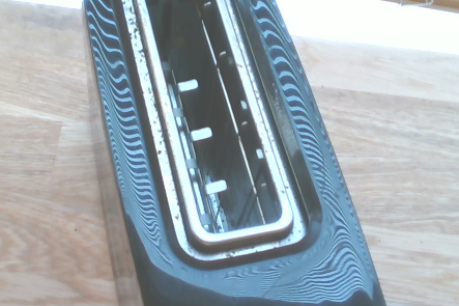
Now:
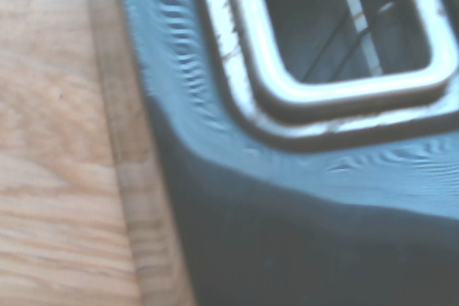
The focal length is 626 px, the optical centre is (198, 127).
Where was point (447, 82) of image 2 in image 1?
[290, 227]
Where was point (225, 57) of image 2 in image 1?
[172, 218]
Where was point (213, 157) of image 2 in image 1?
[165, 273]
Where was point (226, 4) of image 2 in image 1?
[173, 190]
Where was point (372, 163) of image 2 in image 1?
[247, 273]
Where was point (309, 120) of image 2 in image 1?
[217, 251]
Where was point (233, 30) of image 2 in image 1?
[177, 204]
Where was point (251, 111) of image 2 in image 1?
[185, 248]
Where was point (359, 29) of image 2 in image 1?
[254, 194]
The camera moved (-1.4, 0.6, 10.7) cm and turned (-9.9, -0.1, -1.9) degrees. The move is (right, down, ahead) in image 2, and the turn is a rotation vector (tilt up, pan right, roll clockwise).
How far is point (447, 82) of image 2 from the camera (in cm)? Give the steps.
Match in image 1: (290, 227)
Lens distortion: small
With the camera's turn undone = (290, 227) rotated by (9.9, 0.1, 1.9) degrees = (288, 121)
Disparity in x = 288 − 447 = -159 px
Pixels from centre = 288 − 198 = 90 px
Depth = (focal length × move right − pixels from centre × move ahead) ÷ disparity = (626 × (-1.4) − 90 × 10.7) ÷ (-159) = (-876.4 − 963) ÷ (-159) = -1839.4 ÷ (-159) = 11.6 cm
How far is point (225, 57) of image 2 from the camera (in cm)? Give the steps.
Match in image 1: (172, 218)
Lens distortion: small
With the camera's turn undone = (172, 218) rotated by (9.9, 0.1, 1.9) degrees = (172, 108)
Disparity in x = 172 − 225 = -53 px
Pixels from centre = 172 − 198 = -26 px
Depth = (focal length × move right − pixels from centre × move ahead) ÷ disparity = (626 × (-1.4) − (-26) × 10.7) ÷ (-53) = (-876.4 − (-278.2)) ÷ (-53) = -598.2 ÷ (-53) = 11.3 cm
